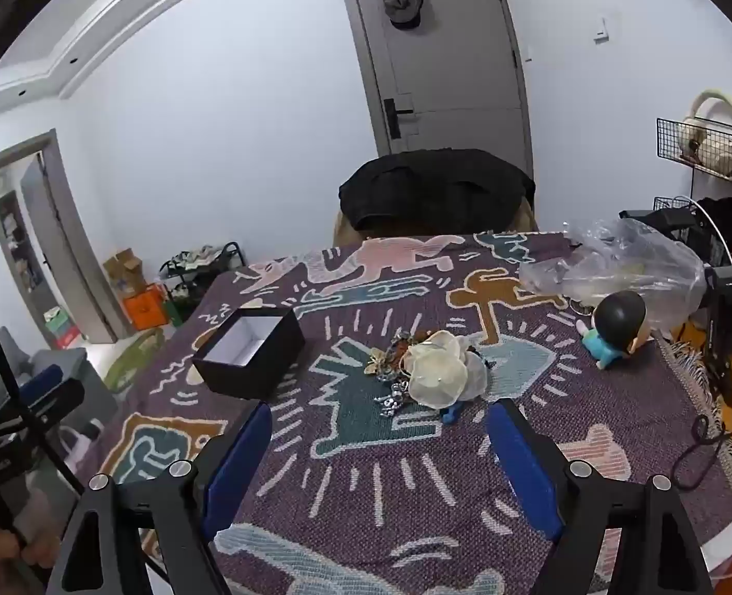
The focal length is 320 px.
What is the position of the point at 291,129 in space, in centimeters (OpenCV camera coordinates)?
(-43.9, -98.2, 164.3)

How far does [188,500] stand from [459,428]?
26.0 centimetres

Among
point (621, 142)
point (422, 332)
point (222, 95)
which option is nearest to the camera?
point (422, 332)

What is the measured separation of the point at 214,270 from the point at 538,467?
2.185 meters

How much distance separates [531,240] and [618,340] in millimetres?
351

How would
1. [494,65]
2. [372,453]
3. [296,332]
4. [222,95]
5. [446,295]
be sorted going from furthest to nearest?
[222,95] > [494,65] > [446,295] > [296,332] > [372,453]

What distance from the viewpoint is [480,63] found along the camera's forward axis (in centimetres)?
133.0

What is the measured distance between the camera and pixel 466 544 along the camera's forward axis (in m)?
0.177

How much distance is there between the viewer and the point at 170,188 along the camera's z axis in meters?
1.851

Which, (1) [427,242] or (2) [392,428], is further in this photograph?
(1) [427,242]

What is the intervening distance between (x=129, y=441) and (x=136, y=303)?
8.312 feet

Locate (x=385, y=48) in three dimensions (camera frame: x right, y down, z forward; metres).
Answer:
(0.085, -1.359, 1.345)

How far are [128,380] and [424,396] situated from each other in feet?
7.694

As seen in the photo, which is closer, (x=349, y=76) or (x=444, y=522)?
(x=444, y=522)

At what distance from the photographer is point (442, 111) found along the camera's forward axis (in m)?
1.516

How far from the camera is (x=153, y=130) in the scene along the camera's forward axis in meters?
1.621

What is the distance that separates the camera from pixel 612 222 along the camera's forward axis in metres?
0.383

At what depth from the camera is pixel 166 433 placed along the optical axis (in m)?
0.328

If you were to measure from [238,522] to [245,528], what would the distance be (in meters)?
0.011

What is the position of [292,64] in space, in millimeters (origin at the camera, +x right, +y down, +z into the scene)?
(-433, -1332, 1430)

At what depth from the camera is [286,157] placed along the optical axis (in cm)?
173.6

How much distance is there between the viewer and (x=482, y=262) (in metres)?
0.536

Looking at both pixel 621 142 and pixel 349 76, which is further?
pixel 349 76
